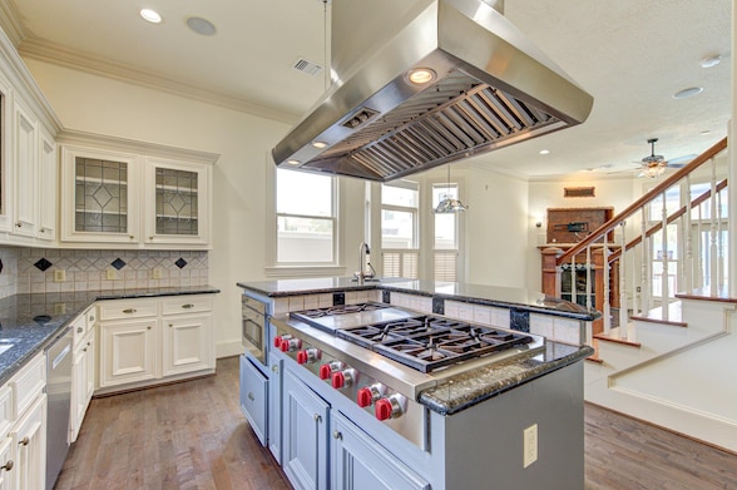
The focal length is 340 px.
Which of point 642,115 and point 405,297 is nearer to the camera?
point 405,297

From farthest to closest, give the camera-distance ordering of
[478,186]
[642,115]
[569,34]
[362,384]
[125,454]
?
[478,186] > [642,115] > [569,34] > [125,454] > [362,384]

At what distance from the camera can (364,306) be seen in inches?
83.4

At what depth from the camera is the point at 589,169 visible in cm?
699

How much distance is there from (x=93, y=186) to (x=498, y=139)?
3376 mm

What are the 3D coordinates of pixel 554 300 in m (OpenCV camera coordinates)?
(0.88, 0.26, 1.60)

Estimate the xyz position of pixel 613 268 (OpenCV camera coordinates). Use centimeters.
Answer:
(482, 47, 663)

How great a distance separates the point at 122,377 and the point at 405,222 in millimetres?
4403

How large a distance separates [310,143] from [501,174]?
254 inches

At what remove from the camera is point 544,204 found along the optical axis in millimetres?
7638

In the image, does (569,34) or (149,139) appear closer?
(569,34)

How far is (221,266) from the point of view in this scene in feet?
12.6

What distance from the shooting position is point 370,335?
4.58ft

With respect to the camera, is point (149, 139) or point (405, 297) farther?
point (149, 139)

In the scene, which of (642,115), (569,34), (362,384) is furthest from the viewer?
(642,115)

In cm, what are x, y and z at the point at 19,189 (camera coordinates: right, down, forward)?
(-211, -33, 202)

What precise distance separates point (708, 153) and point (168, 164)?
4511mm

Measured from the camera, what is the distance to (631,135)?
5.12 m

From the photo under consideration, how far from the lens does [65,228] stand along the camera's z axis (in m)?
2.82

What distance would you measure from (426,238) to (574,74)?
3.28 m

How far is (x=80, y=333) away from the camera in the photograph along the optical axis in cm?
224

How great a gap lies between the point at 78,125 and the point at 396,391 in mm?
3896

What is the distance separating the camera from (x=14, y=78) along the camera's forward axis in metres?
1.88
